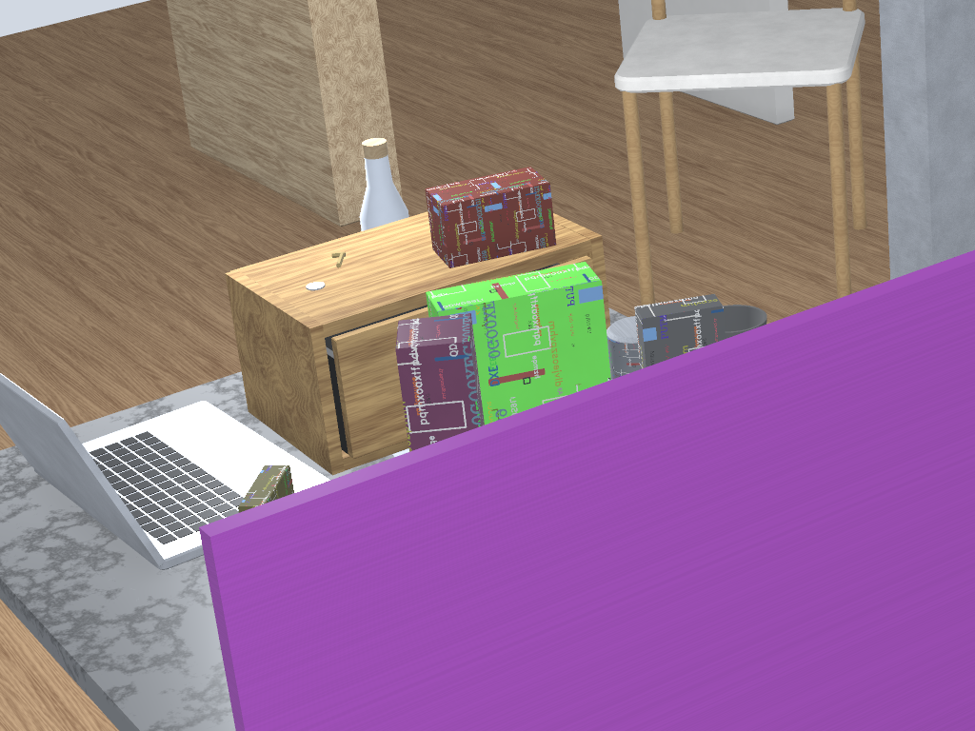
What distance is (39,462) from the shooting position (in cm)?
248.2

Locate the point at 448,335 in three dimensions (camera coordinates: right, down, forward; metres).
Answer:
(-0.036, -0.028, 2.124)

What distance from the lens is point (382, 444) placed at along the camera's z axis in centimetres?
247.5

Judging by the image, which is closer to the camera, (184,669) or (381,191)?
(184,669)

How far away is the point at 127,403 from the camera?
428.4cm

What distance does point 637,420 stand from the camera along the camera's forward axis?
1.838 meters

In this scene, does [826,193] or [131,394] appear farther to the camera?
[826,193]

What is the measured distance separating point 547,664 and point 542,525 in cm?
12.5

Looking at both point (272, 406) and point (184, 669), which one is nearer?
point (184, 669)

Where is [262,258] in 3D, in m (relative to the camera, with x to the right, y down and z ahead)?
(-0.483, -0.230, 4.911)

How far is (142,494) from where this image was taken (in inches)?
96.37

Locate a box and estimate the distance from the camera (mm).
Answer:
[490, 217], 2506 mm

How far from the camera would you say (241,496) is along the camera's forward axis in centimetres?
242.0

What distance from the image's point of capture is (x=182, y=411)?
2.637 meters

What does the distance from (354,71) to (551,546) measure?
10.560 ft

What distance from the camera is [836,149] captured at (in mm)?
4225

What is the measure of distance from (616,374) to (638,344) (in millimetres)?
82

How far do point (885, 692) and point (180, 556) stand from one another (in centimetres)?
72.0
